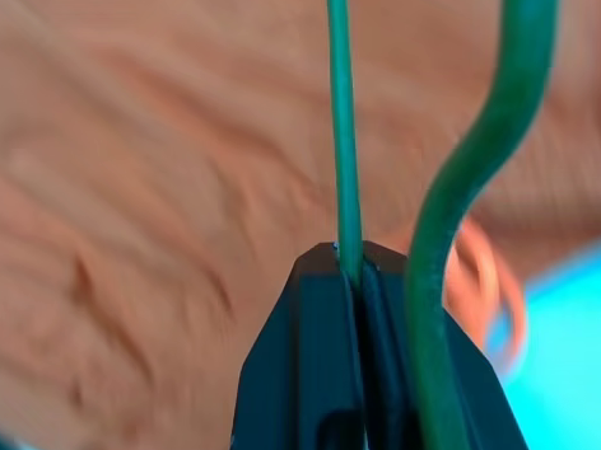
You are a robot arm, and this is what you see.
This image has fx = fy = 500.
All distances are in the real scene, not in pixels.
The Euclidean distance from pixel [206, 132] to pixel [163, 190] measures 2.5 centimetres.
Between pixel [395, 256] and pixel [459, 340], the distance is 1.7 centimetres.
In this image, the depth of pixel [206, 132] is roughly 17.0 centimetres.
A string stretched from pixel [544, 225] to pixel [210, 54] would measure 12.9 centimetres.
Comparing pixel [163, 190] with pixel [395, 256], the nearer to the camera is pixel [395, 256].
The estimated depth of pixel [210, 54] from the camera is 17.7 centimetres.
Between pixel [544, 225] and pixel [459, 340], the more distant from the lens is pixel [544, 225].
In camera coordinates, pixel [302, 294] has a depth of 7.3 centimetres.
